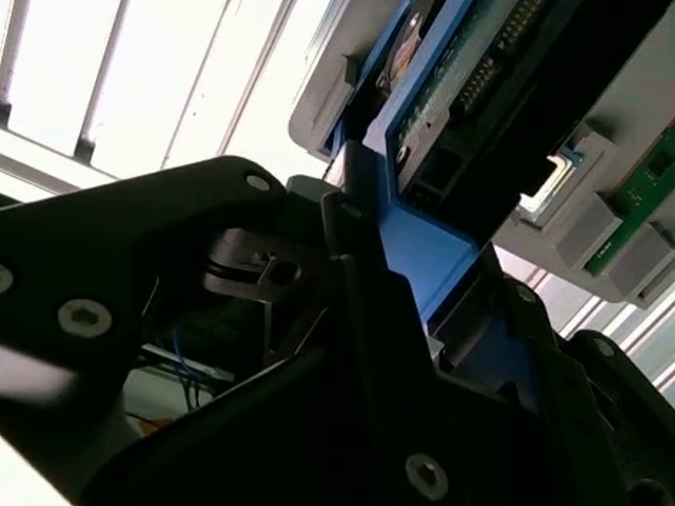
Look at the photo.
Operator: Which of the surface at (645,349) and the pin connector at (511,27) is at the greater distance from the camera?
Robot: the surface at (645,349)
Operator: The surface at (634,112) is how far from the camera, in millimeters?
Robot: roughly 247 millimeters
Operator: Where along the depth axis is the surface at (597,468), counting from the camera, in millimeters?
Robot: roughly 74 millimeters
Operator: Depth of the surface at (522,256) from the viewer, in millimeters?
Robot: roughly 291 millimeters
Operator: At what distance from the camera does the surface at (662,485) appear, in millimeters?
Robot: roughly 90 millimeters
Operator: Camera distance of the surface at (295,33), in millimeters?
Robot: roughly 243 millimeters
